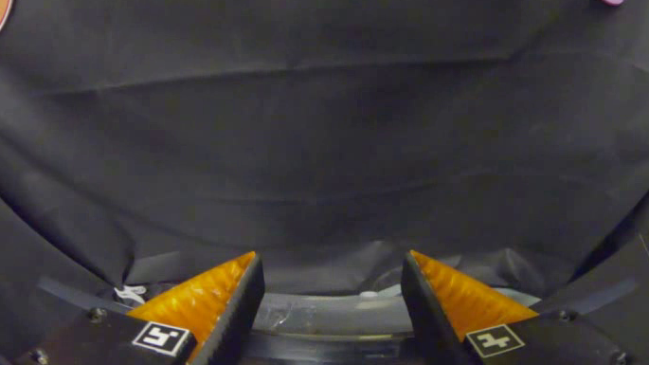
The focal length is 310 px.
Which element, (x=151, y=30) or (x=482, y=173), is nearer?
(x=151, y=30)

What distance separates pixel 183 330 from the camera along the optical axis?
8.2cm

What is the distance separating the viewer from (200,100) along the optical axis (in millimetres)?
347

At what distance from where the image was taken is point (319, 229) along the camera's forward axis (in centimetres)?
46.2

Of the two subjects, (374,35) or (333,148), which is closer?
(374,35)

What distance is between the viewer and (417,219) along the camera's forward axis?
1.517 ft

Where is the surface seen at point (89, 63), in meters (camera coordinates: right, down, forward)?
(-0.320, -0.164, 0.284)

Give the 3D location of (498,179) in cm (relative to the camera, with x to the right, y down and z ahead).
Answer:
(29.2, 0.4, 45.6)

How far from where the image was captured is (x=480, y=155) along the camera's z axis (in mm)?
431

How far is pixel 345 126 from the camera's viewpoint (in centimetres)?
38.2

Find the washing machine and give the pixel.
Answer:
(332, 351)

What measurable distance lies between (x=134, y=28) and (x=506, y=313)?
1.394 ft

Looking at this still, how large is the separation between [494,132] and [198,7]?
443mm

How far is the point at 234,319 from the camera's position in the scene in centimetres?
10.6

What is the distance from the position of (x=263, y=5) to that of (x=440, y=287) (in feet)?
1.028

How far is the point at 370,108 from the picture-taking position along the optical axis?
368mm

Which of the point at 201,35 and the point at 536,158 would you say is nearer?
the point at 201,35

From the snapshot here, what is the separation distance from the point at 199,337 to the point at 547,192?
0.568 meters
